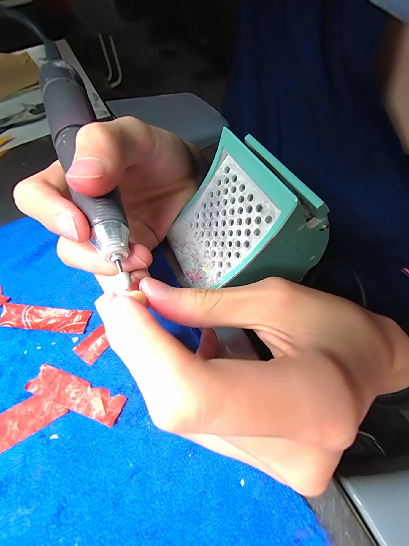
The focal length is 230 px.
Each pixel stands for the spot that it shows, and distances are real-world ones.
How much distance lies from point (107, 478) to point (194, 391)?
10.7 cm

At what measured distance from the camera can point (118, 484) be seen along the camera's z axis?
0.379ft

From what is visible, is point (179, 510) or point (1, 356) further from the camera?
point (1, 356)

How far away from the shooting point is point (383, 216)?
0.177 m

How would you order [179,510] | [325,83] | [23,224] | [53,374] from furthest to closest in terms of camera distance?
[23,224] > [325,83] > [53,374] > [179,510]

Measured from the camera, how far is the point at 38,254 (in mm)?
185

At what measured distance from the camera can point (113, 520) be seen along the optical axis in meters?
0.109

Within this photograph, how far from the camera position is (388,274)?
0.207 meters

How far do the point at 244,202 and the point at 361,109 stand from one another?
0.119 metres

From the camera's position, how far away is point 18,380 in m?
0.142

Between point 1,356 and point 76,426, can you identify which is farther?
point 1,356

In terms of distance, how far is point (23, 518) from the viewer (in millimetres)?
111

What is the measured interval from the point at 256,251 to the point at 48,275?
16.0cm

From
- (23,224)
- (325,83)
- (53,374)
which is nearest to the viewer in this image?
(53,374)

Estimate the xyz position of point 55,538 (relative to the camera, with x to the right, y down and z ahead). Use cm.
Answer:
(-6.9, 12.3, 10.7)

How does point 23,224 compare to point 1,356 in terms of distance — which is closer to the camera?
point 1,356

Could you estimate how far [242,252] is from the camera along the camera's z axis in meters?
0.148

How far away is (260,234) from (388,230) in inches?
4.52

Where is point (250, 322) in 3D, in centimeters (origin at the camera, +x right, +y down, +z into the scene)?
(2.1, 2.3, 10.5)

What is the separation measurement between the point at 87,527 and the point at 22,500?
0.119 ft

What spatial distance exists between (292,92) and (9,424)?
0.316 metres

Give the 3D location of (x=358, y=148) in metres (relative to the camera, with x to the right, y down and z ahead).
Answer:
(0.120, -0.097, 0.180)

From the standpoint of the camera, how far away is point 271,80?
20.9 cm
